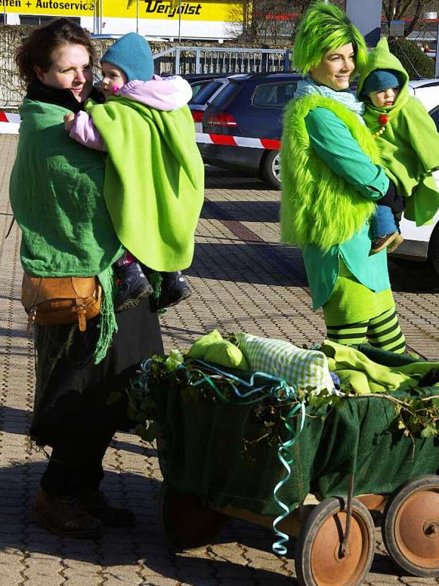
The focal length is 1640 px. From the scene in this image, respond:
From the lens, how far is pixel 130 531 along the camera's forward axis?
682cm

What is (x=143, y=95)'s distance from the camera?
5.85m

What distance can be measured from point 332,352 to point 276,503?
3.75ft

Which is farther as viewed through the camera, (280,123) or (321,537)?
(280,123)

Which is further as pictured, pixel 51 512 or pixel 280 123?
pixel 280 123

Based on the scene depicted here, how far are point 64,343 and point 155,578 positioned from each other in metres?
0.95

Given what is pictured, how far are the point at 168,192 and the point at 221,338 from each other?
0.76m

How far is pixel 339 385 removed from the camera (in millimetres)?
6033

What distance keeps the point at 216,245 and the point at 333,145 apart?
11640 mm

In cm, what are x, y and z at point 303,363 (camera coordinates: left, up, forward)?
(-30, -25, 579)

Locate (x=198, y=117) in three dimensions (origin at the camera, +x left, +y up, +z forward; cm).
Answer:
(37, 309, 2878)

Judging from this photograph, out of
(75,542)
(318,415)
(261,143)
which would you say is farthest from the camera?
(261,143)

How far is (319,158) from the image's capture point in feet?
24.1

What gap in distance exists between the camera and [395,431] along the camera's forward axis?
232 inches

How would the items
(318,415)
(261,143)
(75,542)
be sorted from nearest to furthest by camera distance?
(318,415), (75,542), (261,143)

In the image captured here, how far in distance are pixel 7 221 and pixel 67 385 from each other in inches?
571

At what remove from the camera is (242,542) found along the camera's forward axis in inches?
264

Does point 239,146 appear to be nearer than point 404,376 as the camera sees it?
No

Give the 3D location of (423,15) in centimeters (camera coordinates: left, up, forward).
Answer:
(-892, 1213, 7152)

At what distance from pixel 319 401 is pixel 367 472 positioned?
499 millimetres

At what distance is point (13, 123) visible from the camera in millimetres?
19692

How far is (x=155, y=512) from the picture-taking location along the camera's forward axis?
6594 millimetres

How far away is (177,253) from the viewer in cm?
615
